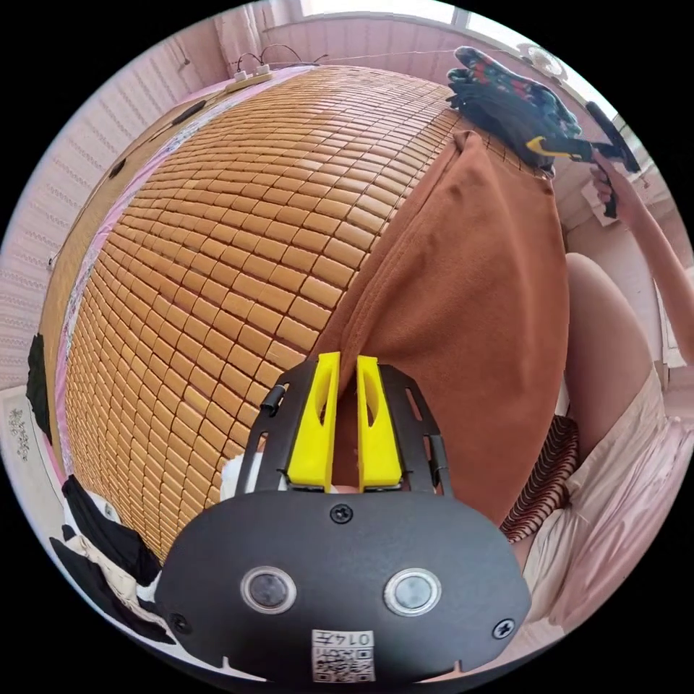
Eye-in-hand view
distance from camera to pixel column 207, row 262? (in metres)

About 0.21 m.

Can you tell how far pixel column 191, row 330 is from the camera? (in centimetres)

Estimated at 21 cm.

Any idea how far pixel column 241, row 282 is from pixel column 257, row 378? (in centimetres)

That's roughly 11 cm.

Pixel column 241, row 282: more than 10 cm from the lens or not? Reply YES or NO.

YES

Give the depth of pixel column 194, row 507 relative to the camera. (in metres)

It's 0.19 m away.

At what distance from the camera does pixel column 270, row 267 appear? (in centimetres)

Looks like 21 cm.

